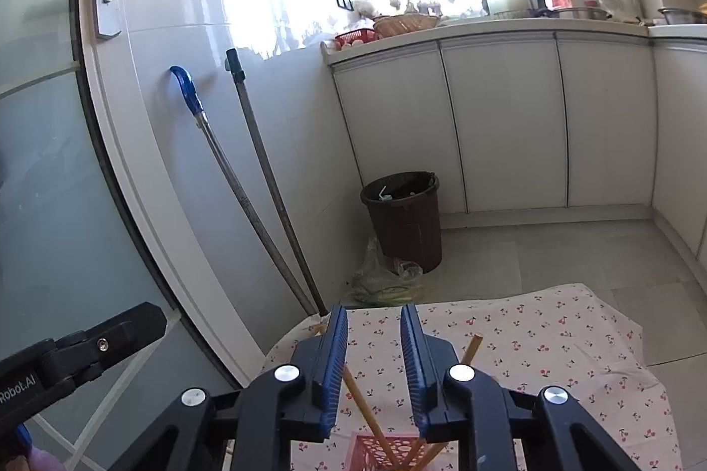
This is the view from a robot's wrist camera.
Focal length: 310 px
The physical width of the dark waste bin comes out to 21.4 cm.
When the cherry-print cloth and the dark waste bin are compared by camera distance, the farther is the dark waste bin.
